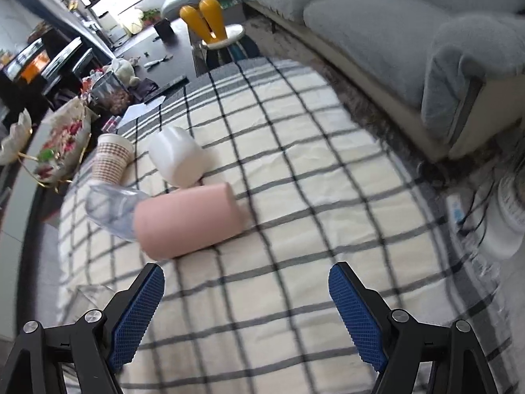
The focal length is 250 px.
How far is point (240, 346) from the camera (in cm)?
21.7
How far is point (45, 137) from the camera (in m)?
0.670
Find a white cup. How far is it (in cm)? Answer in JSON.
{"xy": [177, 155], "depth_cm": 29.9}
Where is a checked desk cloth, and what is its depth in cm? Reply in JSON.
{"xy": [247, 353], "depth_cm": 21.1}
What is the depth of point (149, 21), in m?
3.269
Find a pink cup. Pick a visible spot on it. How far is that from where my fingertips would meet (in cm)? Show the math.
Where the fingertips would meet: at (248, 268), depth ~ 12.9 cm
Pink cup: at (181, 222), depth ~ 24.0 cm
Forward = object depth - fingertip depth = 24.0 - 12.9 = 11.1 cm
Right of the fingertips ~ -6.6 cm
Down from the fingertips ~ -1.5 cm
Straight-line distance = sqrt(forward**2 + right**2 + down**2) = sqrt(11.1**2 + (-6.6)**2 + (-1.5)**2) = 13.0 cm
